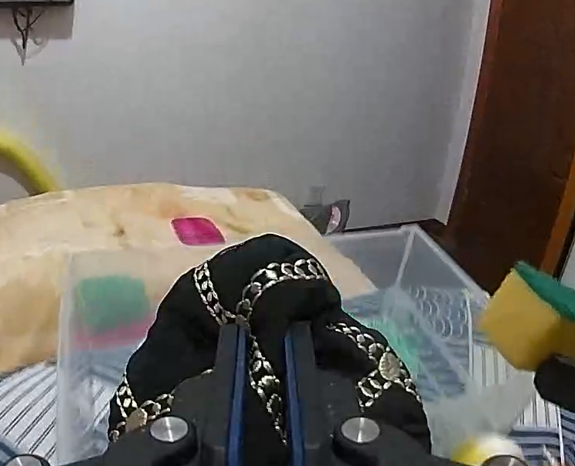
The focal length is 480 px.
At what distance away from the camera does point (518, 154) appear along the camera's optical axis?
199.9 cm

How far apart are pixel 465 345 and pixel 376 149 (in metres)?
1.868

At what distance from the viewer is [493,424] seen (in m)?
0.249

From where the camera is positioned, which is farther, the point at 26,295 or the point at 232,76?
the point at 232,76

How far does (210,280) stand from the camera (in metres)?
0.132

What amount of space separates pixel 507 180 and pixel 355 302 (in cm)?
198.6

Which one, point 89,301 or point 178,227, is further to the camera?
point 178,227

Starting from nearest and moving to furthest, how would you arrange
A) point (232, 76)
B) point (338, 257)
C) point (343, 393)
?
point (343, 393), point (338, 257), point (232, 76)

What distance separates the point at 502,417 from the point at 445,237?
7.499 ft

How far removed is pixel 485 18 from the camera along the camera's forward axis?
6.663ft

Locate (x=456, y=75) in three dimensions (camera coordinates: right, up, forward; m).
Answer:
(0.847, 0.775, 2.171)

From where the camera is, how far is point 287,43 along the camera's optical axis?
1.655 m

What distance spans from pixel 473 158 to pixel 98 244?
2.020 metres

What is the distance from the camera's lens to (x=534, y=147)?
191.8cm

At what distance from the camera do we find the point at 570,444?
268 mm

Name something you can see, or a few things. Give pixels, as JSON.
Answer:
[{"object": "beige blanket", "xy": [113, 238]}, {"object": "clear plastic bin", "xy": [422, 261]}]

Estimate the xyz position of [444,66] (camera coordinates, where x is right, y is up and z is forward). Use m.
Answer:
(0.764, 0.794, 2.102)

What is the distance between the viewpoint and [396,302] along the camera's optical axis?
37.2cm
